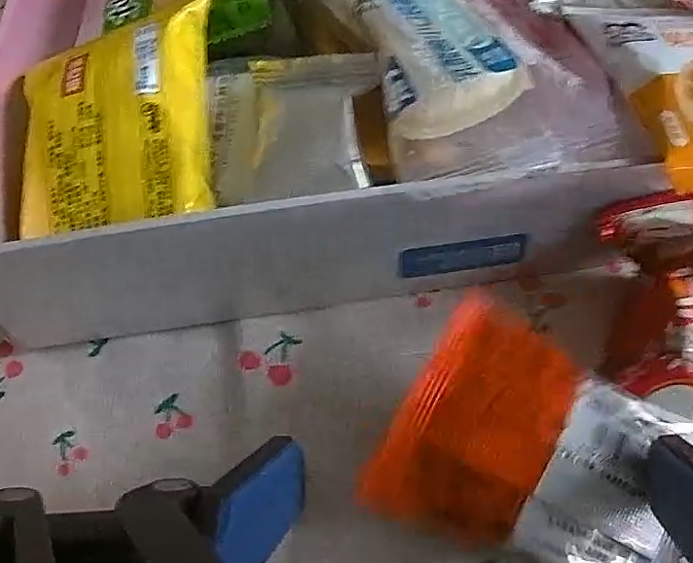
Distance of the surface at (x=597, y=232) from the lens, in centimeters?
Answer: About 17 centimeters
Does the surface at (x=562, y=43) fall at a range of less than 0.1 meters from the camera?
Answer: Nope
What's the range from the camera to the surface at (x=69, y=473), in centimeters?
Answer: About 17 centimeters
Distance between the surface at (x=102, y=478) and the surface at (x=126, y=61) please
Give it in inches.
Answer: About 4 inches
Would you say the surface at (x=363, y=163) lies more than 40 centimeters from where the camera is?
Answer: Nope
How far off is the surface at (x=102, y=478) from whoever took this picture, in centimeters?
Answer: About 17 centimeters
